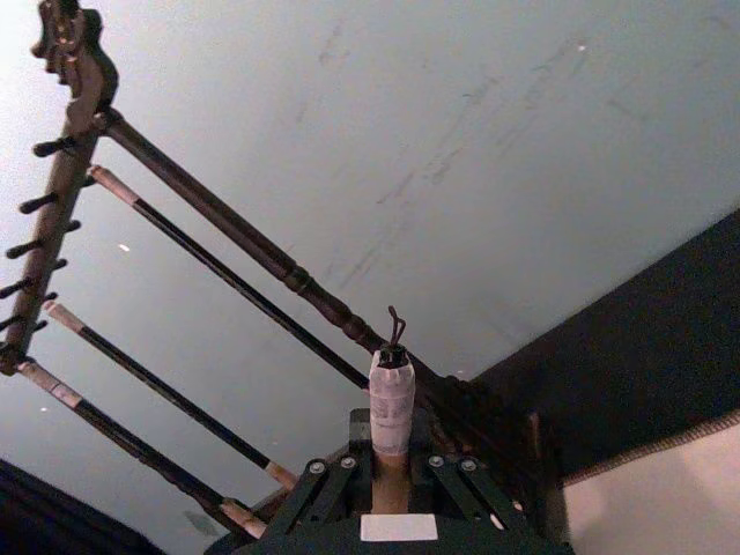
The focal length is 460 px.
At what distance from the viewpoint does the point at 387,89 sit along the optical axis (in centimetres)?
33.3

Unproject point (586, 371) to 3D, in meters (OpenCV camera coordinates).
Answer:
(0.158, 0.068, 0.327)

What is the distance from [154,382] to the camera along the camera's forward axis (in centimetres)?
30.2

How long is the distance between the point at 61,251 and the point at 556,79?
53.4 centimetres

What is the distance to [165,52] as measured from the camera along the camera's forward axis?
1.181ft

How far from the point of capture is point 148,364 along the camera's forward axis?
1.942 feet

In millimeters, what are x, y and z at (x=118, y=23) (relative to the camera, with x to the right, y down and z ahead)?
(-197, -202, 357)

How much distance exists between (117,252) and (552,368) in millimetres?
452

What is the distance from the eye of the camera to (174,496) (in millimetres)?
777

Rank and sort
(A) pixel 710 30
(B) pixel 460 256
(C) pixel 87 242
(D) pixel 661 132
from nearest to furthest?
(A) pixel 710 30 → (D) pixel 661 132 → (B) pixel 460 256 → (C) pixel 87 242

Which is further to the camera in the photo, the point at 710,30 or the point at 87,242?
the point at 87,242

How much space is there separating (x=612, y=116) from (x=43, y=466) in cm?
105.4

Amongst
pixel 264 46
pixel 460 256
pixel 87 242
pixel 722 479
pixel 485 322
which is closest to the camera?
pixel 722 479

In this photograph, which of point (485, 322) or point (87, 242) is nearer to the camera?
point (485, 322)

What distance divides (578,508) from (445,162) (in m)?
0.246

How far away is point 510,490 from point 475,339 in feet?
0.650

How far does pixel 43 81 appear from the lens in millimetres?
404

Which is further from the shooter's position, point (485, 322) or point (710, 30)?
point (485, 322)

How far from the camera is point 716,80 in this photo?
27.9cm

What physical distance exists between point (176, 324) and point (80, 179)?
1.016 ft

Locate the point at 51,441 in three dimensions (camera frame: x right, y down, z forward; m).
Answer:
(-0.549, 0.284, 0.784)

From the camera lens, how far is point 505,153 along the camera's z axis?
33.5 centimetres

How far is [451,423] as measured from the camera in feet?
0.805
